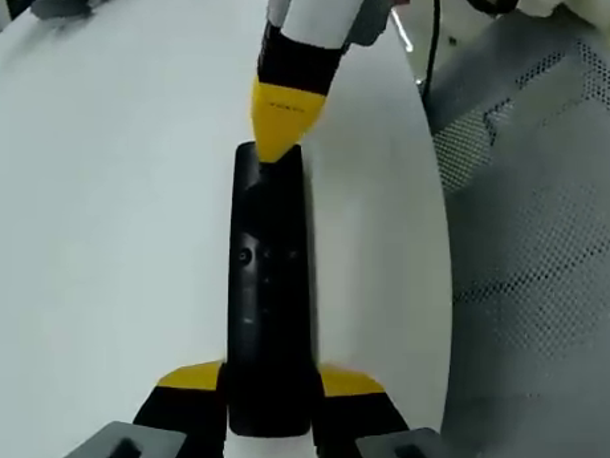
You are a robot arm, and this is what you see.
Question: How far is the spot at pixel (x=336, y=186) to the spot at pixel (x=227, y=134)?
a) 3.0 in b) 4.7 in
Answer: a) 3.0 in

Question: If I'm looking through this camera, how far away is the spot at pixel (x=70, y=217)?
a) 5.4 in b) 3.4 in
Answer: a) 5.4 in

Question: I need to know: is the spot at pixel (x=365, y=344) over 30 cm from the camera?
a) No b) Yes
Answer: a) No

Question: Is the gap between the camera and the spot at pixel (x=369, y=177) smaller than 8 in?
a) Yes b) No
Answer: a) Yes

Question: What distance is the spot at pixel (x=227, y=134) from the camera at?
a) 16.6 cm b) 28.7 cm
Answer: a) 16.6 cm

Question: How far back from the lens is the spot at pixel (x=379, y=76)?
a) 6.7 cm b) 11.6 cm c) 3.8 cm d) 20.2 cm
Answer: d) 20.2 cm

